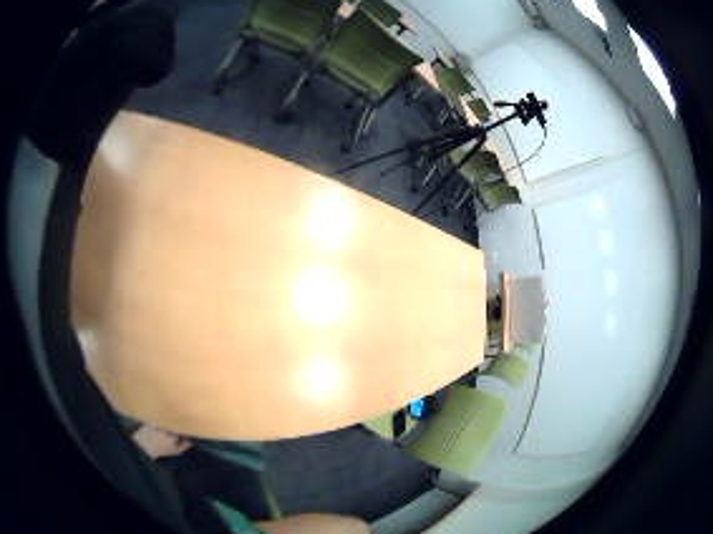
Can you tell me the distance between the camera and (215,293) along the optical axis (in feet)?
0.652

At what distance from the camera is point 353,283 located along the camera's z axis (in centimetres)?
32.0

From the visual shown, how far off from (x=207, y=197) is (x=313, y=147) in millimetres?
1028

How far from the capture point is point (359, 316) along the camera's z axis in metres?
0.319

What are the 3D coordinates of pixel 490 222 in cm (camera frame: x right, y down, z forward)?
(171.0, -54.3, 209.4)

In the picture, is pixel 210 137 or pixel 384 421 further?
pixel 384 421

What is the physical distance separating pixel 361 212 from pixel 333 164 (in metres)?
0.918

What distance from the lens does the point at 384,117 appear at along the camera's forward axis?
1.449m

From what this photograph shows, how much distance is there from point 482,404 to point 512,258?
1.837 metres

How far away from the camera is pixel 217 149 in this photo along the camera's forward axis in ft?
0.664

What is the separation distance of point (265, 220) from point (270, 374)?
0.215 m

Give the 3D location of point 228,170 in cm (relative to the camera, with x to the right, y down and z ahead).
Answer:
(-18.1, -13.7, 21.4)

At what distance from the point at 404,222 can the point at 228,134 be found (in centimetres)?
101.2

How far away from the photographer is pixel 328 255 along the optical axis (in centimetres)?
29.8

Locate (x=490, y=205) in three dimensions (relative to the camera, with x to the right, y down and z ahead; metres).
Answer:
(1.468, -0.657, 1.762)

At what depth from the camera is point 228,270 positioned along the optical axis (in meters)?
0.210

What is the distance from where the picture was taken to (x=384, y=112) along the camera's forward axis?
1.466 metres

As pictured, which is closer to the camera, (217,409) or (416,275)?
(217,409)

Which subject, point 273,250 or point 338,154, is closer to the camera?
point 273,250

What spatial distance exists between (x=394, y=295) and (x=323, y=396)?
222mm

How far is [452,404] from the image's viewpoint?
801mm

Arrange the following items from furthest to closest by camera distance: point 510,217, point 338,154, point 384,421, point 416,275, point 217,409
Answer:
1. point 510,217
2. point 338,154
3. point 384,421
4. point 416,275
5. point 217,409

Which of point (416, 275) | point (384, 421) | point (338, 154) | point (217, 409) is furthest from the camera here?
point (338, 154)
